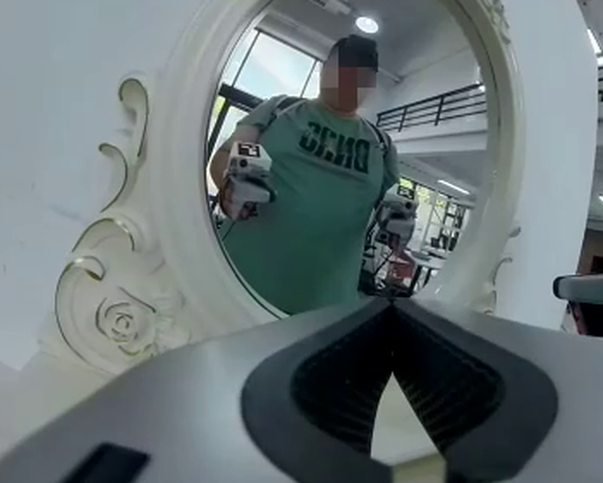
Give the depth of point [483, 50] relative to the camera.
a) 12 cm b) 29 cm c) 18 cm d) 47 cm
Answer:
b
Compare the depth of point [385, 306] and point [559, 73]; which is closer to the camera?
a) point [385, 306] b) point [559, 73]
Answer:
a
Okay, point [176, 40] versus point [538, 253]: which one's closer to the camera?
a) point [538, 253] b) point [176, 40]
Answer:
b
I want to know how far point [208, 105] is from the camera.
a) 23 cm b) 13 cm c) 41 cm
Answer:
a
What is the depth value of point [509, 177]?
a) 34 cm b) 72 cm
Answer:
a
